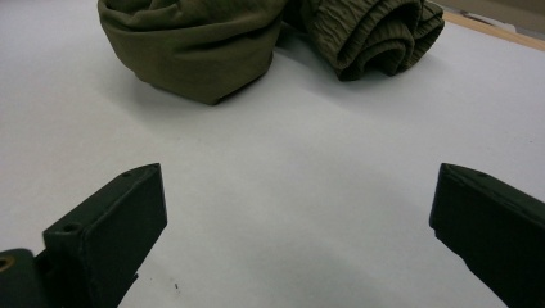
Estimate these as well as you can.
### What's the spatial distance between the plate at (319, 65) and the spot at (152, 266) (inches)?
No plate in view.

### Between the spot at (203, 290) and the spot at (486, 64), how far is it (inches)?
12.2

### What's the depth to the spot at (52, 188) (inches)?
5.9

